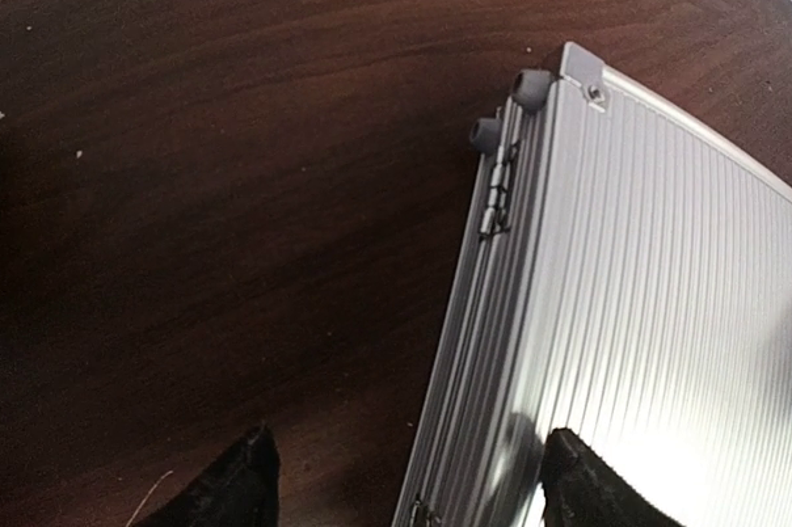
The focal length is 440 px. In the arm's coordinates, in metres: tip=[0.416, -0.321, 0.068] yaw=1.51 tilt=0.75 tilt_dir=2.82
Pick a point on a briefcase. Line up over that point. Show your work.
Briefcase: at (632, 304)
Spot straight below the gripper: (371, 419)
Gap right in the image ≈ 0.061 m
Gap up in the image ≈ 0.035 m
Image right, in the arm's axes = (cos(yaw), sin(yaw)) = (cos(1.51), sin(1.51)) = (0.061, 0.998)
Image up, in the arm's axes = (-sin(yaw), cos(yaw)) = (-0.998, 0.061)
Move = gap right × image right + gap up × image up = 0.061 × (0.061, 0.998) + 0.035 × (-0.998, 0.061) = (-0.031, 0.063) m
Goal = tip + move = (0.416, -0.321) + (-0.031, 0.063) = (0.385, -0.258) m
Distance to move = √((-0.031)² + 0.063²) = 0.070 m
Lined up already (within 0.02 m)? 0.070 ≥ 0.02, so no
